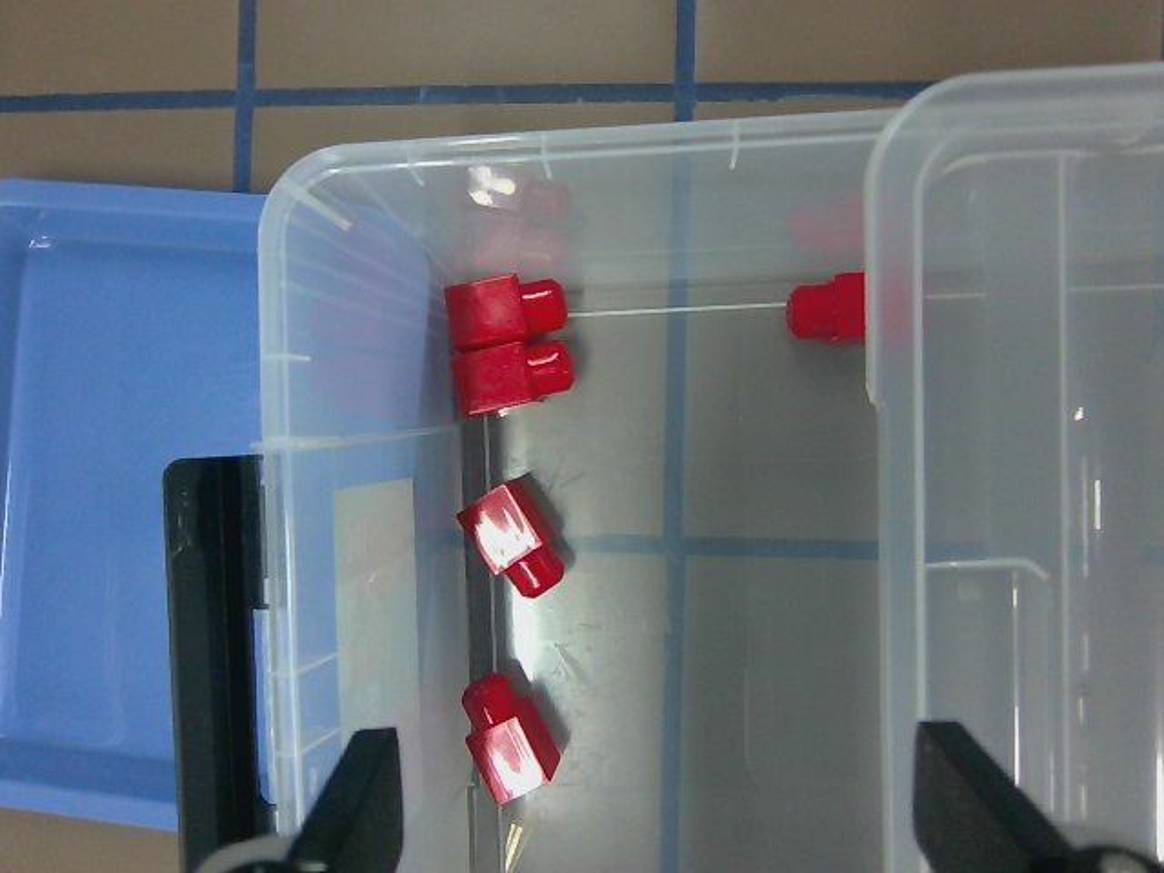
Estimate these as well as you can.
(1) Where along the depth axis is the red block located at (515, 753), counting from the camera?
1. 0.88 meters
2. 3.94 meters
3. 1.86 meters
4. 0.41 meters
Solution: 4
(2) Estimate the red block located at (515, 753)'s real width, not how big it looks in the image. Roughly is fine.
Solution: 0.04 meters
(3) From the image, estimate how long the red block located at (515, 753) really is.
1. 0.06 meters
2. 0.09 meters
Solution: 1
